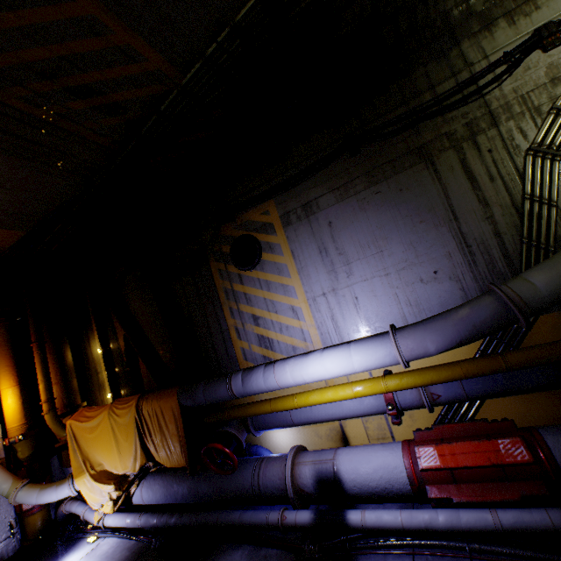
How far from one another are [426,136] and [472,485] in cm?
518

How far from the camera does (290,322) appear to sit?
591cm

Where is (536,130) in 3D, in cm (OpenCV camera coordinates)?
(382, -225, 420)

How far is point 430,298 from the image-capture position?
4.80 m

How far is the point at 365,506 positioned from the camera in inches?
169

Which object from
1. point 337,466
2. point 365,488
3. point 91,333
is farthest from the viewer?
point 91,333

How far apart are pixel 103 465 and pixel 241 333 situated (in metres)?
4.35

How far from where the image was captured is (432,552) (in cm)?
320

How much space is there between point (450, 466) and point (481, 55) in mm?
6111

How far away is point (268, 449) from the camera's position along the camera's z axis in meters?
6.10

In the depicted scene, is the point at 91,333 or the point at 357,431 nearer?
the point at 357,431

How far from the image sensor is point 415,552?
3.27 m

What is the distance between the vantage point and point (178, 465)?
5797 millimetres

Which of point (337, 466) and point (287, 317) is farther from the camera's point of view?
point (287, 317)

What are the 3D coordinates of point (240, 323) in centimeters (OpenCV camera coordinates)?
(-92, 98, 644)

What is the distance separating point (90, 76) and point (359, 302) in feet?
18.1

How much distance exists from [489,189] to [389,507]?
5.07m

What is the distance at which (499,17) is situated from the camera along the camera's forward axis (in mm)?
4375

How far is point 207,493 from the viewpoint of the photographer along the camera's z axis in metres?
5.26

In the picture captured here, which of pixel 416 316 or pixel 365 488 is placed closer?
pixel 365 488

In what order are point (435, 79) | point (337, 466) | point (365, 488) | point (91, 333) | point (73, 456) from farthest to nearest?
point (91, 333)
point (73, 456)
point (435, 79)
point (337, 466)
point (365, 488)

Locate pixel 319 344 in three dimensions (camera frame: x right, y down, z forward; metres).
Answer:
(0.78, 1.28, 5.64)

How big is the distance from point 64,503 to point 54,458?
1.70 m
